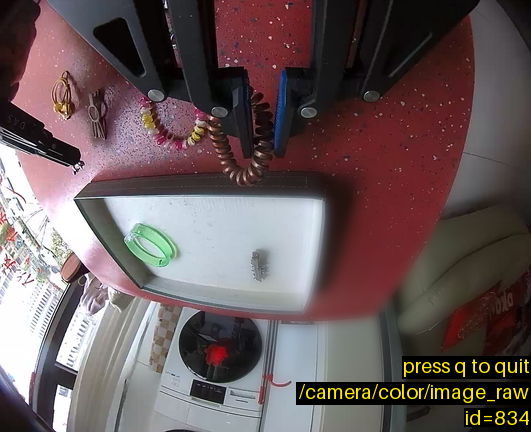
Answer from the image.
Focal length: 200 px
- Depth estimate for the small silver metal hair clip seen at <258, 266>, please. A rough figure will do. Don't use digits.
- Two hundred forty-three millimetres.
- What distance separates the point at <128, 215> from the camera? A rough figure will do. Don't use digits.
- Two hundred twenty-eight millimetres.
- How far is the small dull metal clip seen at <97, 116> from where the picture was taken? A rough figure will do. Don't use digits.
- One hundred forty-two millimetres.
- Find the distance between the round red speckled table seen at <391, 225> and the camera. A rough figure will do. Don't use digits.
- One hundred ninety-four millimetres.
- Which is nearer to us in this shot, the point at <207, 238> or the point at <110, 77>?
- The point at <110, 77>.
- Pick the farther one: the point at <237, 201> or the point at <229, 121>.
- The point at <237, 201>.
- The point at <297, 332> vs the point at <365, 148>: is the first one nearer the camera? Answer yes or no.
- No.
